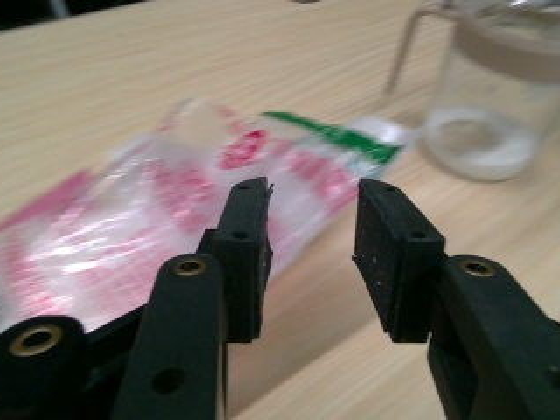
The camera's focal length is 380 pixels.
Query: Please compare the surface at (x=396, y=67) and the bag near (x=128, y=233) and say which is nearer to the camera.
Result: the bag near (x=128, y=233)
Query: How far does the camera sit from the surface at (x=303, y=368)?
Result: 176 mm
Query: Camera-wise, the surface at (x=14, y=137) or the surface at (x=303, y=258), which is closer?
Result: the surface at (x=303, y=258)
Query: Camera distance of the surface at (x=153, y=205)?
Result: 184 mm
Query: Is the surface at (x=196, y=25) more in the foreground than the surface at (x=315, y=74)? Write 1 for yes and 0 for no.
Result: 0
Query: The bag near (x=128, y=233) from the surface at (x=315, y=74), distance?
Result: 238 mm
